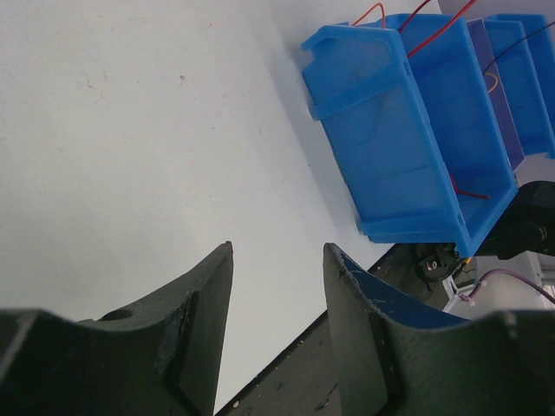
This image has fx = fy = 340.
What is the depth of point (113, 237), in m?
0.23
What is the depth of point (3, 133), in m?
0.20
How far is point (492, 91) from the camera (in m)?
0.51
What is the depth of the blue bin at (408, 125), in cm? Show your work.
True size: about 19.6 cm
Edge pixels: (377, 29), (443, 241)
Size in pixels = sqrt((443 - 377)^2 + (241 - 29)^2) = 222 px
Depth = focal length * true size / size in pixels = 340 * 19.6 / 222 = 30.0 cm
